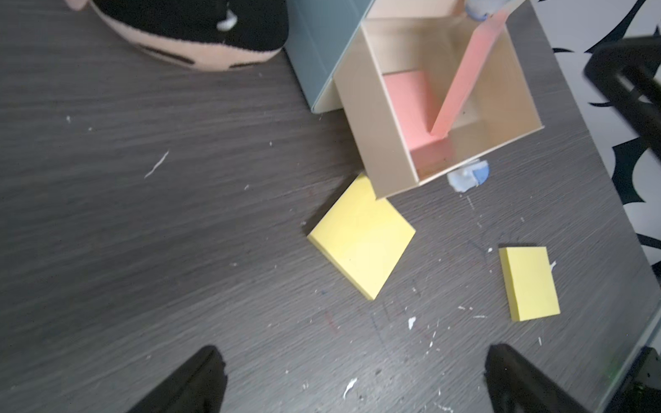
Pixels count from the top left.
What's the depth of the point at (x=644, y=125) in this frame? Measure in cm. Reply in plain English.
Seen from the camera, the point at (x=644, y=125) lies at a depth of 12.5 cm.

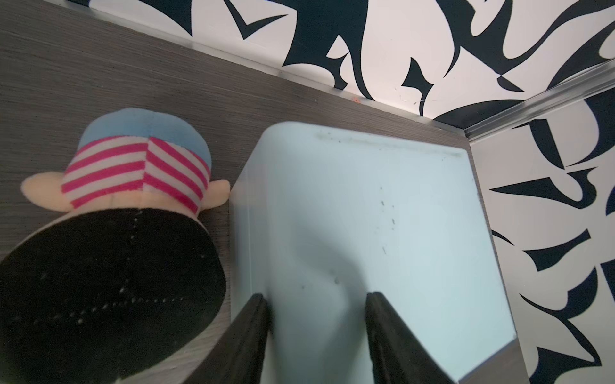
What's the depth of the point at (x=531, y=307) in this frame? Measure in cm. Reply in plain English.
Seen from the camera, the point at (x=531, y=307) lies at a depth of 48.0 cm.

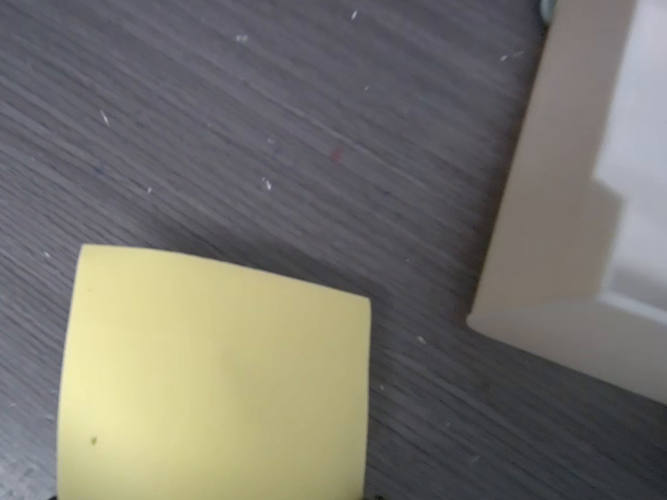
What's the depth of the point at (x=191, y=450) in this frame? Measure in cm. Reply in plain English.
Seen from the camera, the point at (x=191, y=450) lies at a depth of 6.9 cm.

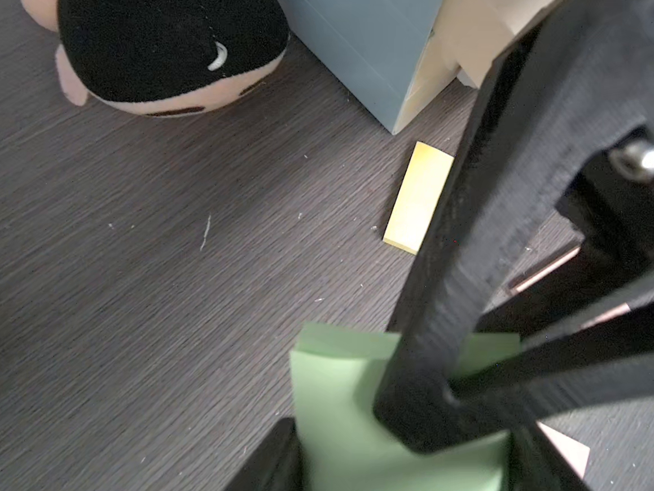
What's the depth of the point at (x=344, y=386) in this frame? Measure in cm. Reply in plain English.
Seen from the camera, the point at (x=344, y=386) lies at a depth of 7.9 cm.

